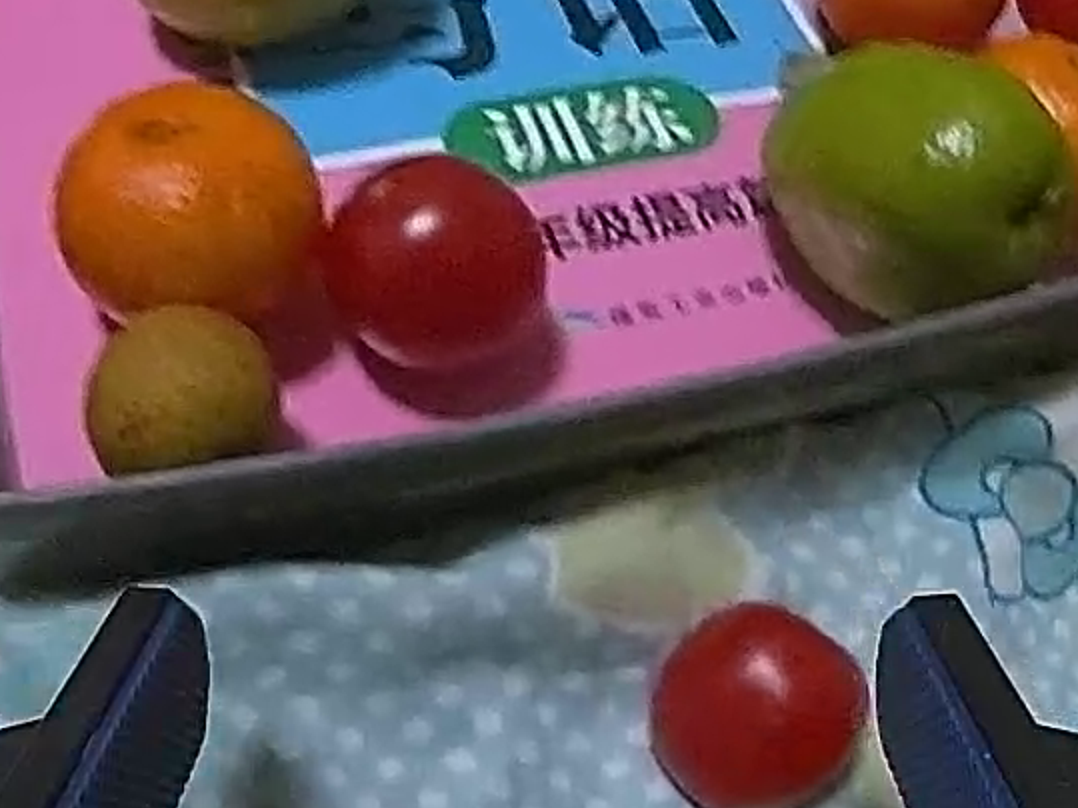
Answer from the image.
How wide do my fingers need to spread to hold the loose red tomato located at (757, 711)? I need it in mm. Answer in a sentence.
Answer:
The true width of the loose red tomato located at (757, 711) is 29 mm.
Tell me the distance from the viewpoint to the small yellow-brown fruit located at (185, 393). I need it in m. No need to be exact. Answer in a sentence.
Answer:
The camera sees the small yellow-brown fruit located at (185, 393) at a depth of 0.14 m.
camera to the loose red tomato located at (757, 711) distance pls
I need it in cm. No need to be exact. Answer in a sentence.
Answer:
The distance between the lens and the loose red tomato located at (757, 711) is 15 cm.
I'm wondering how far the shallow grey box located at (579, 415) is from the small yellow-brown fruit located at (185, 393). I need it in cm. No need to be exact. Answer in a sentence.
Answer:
Measured in 3D, the distance from the small yellow-brown fruit located at (185, 393) to the shallow grey box located at (579, 415) is 5 cm.
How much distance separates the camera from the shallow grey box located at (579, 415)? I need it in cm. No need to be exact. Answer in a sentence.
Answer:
Seen from the camera, the shallow grey box located at (579, 415) lies at a depth of 15 cm.
